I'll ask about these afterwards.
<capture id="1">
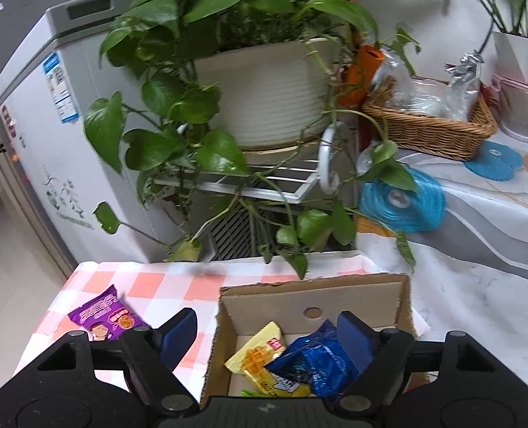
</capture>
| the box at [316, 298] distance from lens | 29.1 cm. |
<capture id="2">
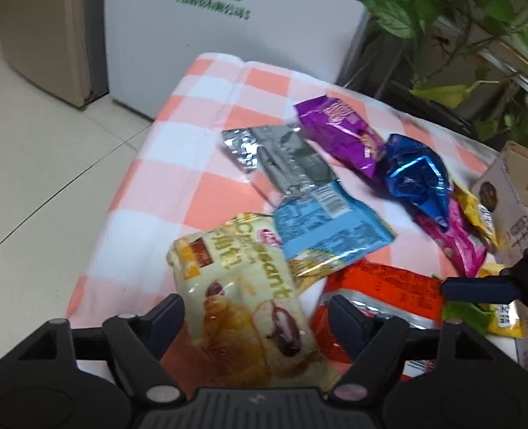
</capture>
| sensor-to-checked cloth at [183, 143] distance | 27.6 cm. |
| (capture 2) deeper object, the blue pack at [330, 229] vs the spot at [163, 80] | The spot at [163, 80]. |
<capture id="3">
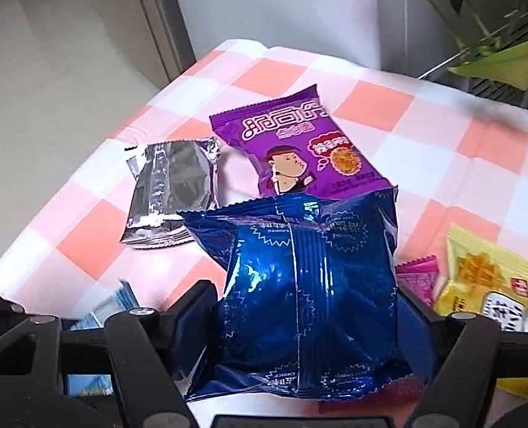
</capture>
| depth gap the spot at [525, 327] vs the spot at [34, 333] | 13.6 cm. |
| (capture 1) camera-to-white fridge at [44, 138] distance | 44.8 cm. |
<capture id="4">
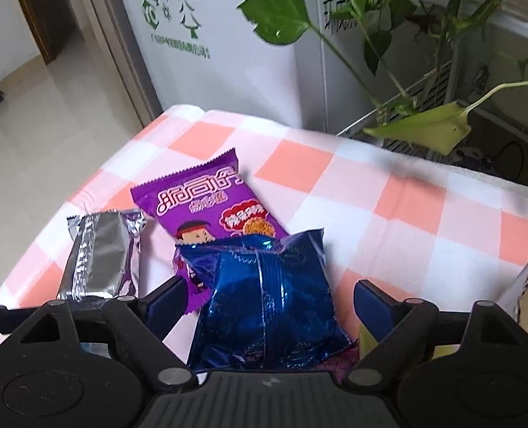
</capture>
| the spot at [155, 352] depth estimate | 6.6 cm. |
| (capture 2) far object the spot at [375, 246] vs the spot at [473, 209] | The spot at [473, 209]. |
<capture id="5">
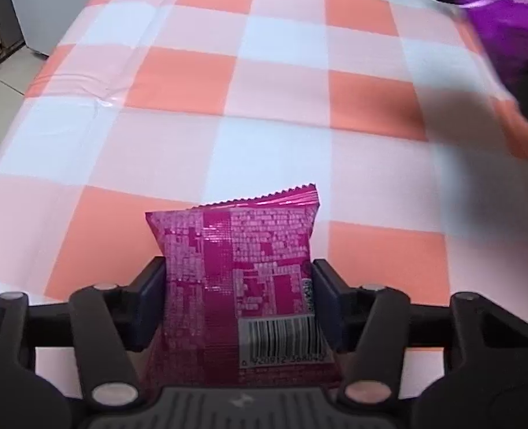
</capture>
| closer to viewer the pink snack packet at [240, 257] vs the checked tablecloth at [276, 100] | The pink snack packet. |
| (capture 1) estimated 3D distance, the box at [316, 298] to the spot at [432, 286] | 22.3 cm. |
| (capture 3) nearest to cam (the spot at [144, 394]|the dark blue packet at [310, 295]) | The spot at [144, 394]. |
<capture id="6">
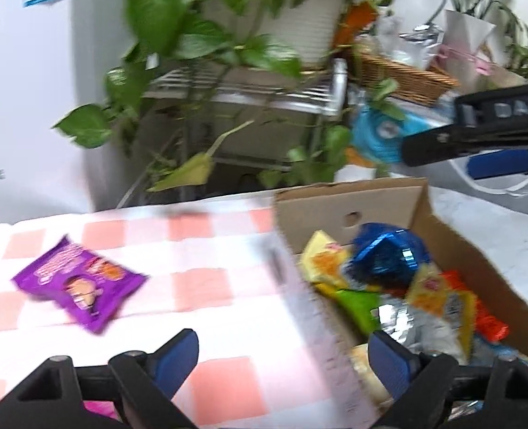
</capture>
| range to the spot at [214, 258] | 37.3 cm. |
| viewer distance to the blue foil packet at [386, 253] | 30.3 cm. |
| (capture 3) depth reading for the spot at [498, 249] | 24.0 cm. |
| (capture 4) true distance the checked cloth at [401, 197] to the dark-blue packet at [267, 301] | 16.0 cm. |
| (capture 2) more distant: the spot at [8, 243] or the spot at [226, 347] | The spot at [8, 243]. |
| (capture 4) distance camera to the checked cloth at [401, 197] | 24.7 cm. |
